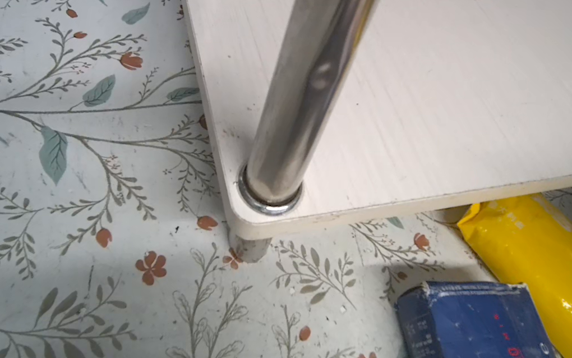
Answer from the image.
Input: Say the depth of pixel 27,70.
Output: 25 centimeters
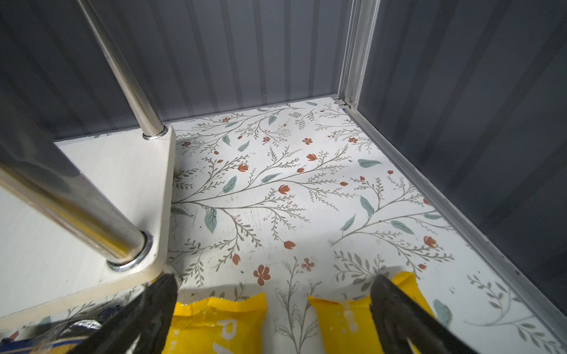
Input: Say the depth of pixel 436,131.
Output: 29 centimeters
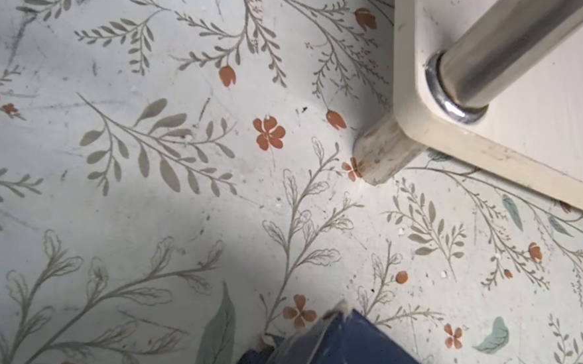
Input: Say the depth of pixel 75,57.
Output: 19 centimeters
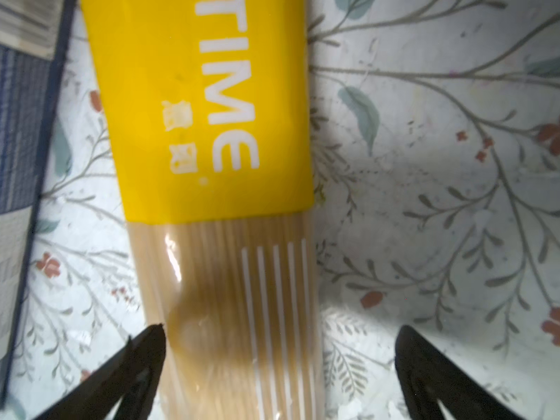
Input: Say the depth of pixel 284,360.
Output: 10 centimeters
